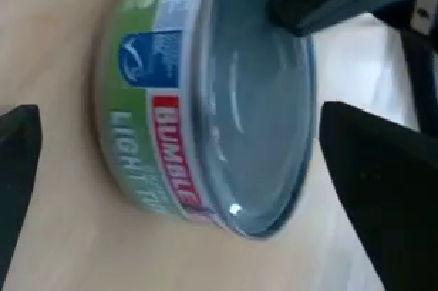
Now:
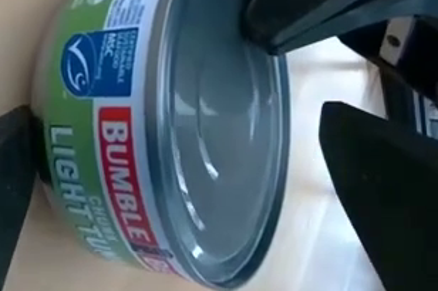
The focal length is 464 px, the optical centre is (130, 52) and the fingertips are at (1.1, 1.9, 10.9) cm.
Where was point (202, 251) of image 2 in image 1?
[240, 208]
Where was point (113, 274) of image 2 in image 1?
[165, 228]
